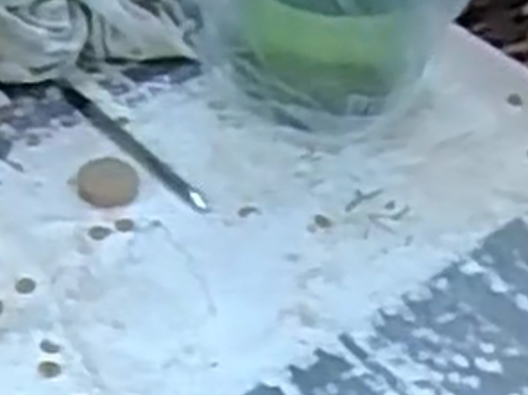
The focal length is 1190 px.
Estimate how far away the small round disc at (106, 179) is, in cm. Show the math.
Edge pixels: (73, 182), (140, 182)
Physical size ≈ 3.9 cm
Size in the image = 140 - 73 = 67 px
Depth = focal length × physical size / size in the image = 1190 × 3.9 / 67 = 69.3 cm
